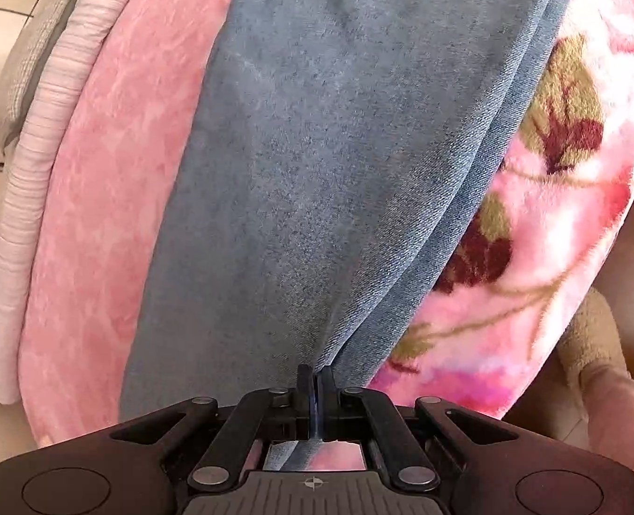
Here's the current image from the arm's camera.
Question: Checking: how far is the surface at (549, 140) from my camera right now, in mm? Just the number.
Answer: 136

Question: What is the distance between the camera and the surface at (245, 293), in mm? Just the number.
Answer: 189

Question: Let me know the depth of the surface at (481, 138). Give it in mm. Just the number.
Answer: 135

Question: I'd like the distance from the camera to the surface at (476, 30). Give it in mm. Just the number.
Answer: 132

